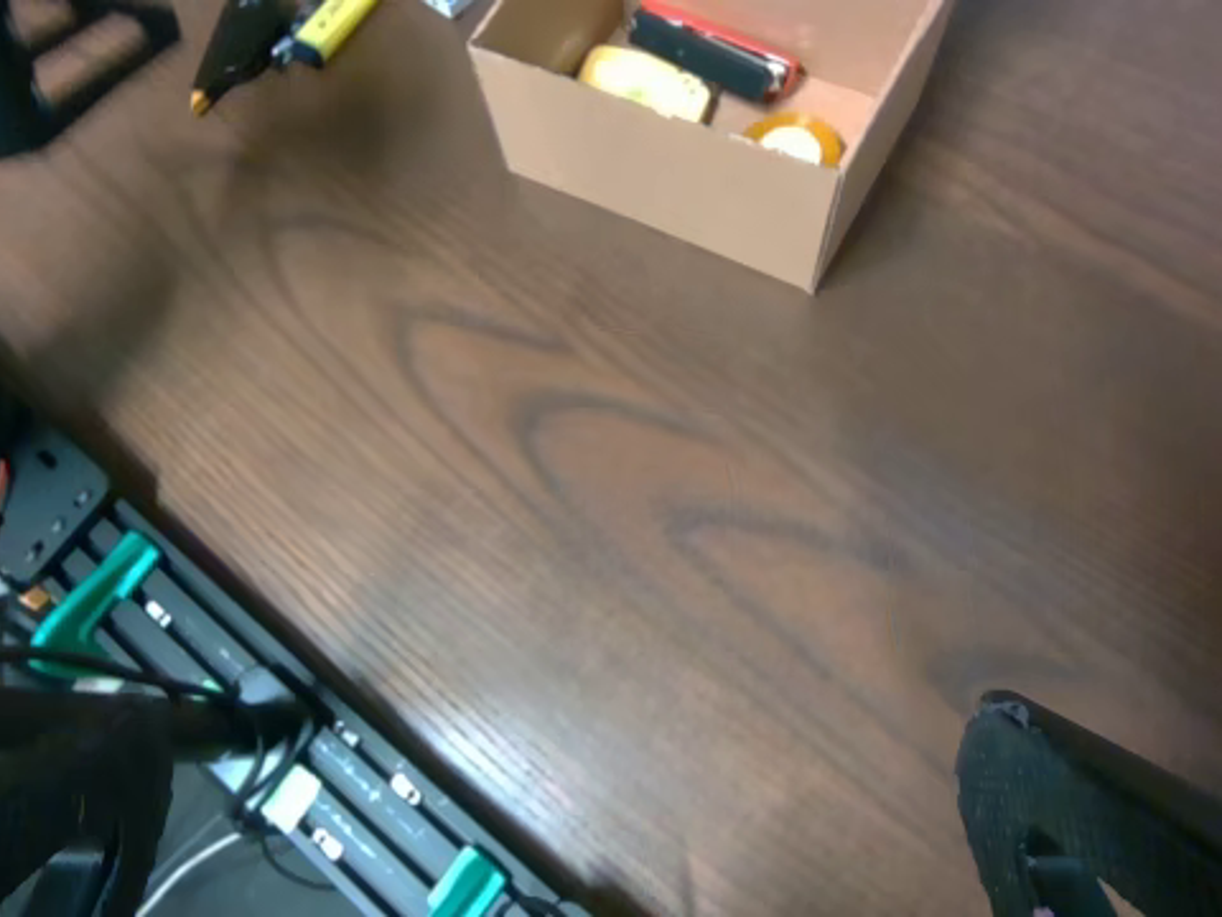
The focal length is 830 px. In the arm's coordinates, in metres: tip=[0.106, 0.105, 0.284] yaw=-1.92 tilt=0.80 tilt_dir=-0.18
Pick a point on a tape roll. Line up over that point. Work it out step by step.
Tape roll: at (795, 126)
Where the gripper would land: (664, 761)
Error right in the picture ≈ 0.084 m
Error up in the picture ≈ 0.319 m
Picture right, in the arm's axes = (cos(yaw), sin(yaw)) = (cos(-1.92), sin(-1.92)) = (-0.342, -0.940)
Picture up, in the arm's axes = (-sin(yaw), cos(yaw)) = (0.940, -0.342)
Move = error right × picture right + error up × picture up = 0.084 × (-0.342, -0.940) + 0.319 × (0.940, -0.342) = (0.271, -0.188) m
Target = tip + move = (0.106, 0.105) + (0.271, -0.188) = (0.377, -0.083) m
Distance to move = √(0.271² + (-0.188)²) = 0.330 m
Lined up already (within 0.02 m)? 0.330 ≥ 0.02, so no
